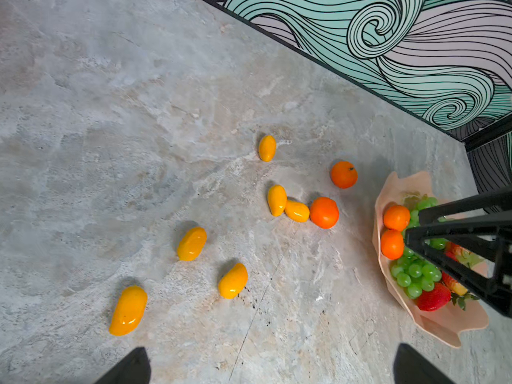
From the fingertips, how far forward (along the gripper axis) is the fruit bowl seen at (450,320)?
0.206 m
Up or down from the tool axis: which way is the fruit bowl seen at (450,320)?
down
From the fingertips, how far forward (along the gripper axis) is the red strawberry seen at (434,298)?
0.213 m
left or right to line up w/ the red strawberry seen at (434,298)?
right
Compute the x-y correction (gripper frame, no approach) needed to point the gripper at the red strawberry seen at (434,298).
right by 0.234 m, down by 0.187 m
